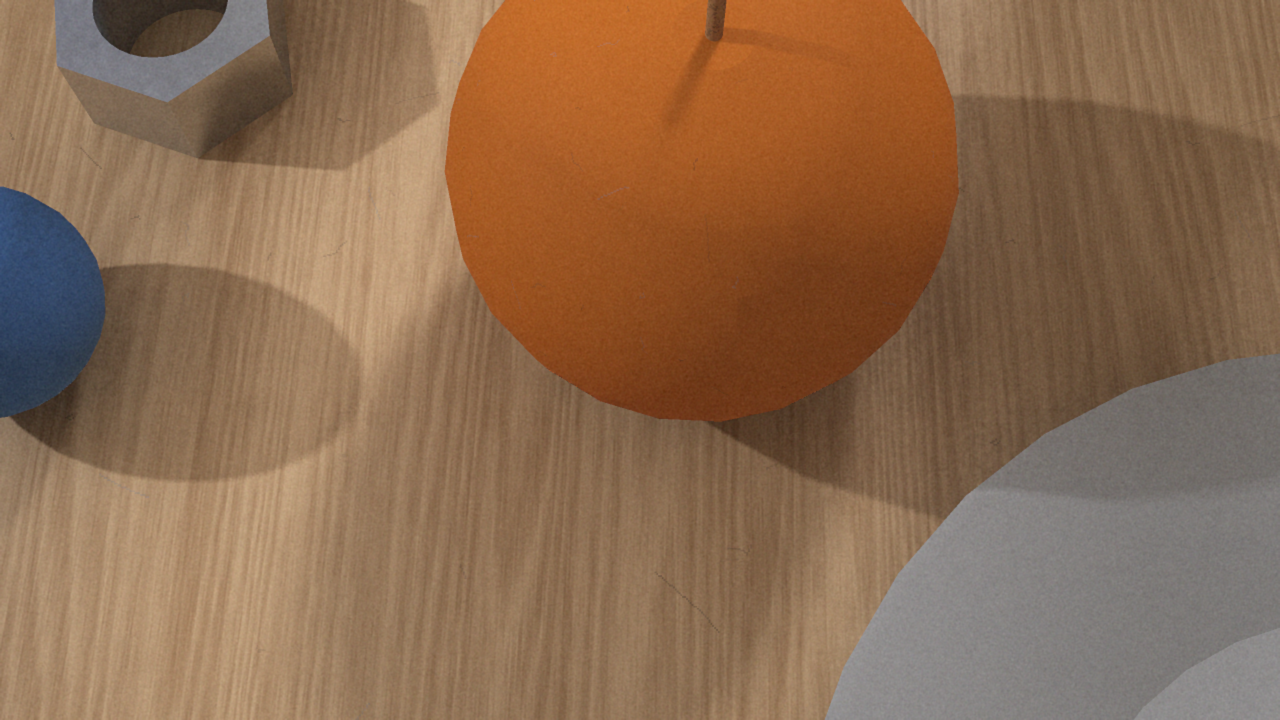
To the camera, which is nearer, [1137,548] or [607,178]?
[607,178]

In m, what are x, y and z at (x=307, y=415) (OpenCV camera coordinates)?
(-0.060, 0.010, 0.262)

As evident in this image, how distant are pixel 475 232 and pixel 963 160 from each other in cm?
10.9

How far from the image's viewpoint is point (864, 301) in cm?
21.3

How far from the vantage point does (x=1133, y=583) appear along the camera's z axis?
9.51 inches

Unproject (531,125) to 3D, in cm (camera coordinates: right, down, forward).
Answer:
(-1.5, -3.3, 20.7)

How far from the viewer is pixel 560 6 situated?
0.211 m

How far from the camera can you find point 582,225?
0.670ft

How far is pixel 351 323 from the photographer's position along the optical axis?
0.269 meters

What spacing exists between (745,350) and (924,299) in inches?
2.86

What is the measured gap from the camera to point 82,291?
0.243 meters

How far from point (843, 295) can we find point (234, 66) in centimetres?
12.6

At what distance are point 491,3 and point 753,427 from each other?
0.339 ft

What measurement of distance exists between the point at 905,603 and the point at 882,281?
5.5cm

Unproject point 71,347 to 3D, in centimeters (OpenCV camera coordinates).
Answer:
(-9.4, -0.2, 24.2)

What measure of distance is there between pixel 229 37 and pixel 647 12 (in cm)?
9.9

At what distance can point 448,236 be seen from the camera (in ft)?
0.904

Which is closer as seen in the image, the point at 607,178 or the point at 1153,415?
the point at 607,178

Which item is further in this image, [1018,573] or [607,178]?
[1018,573]

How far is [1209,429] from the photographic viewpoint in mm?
247

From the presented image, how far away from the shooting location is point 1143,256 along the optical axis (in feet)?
0.903
